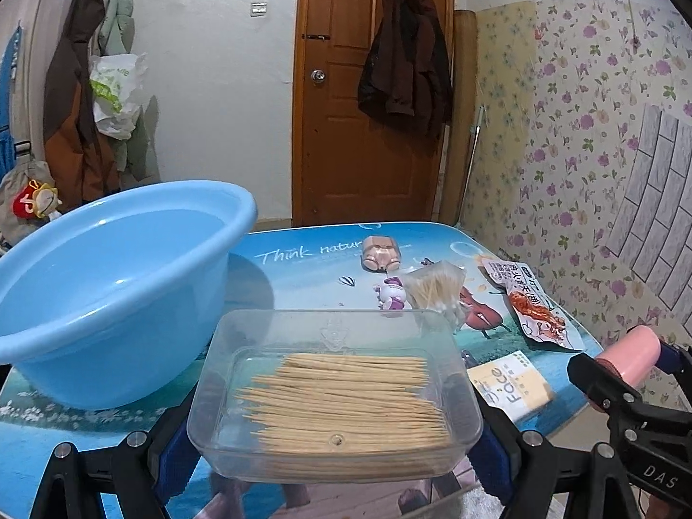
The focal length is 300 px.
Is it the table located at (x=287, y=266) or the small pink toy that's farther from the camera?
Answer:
the table
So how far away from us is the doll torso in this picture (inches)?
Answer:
about 11.7 inches
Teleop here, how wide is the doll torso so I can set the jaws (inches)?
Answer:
about 1.6 inches
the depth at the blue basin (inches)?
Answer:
about 9.2 inches
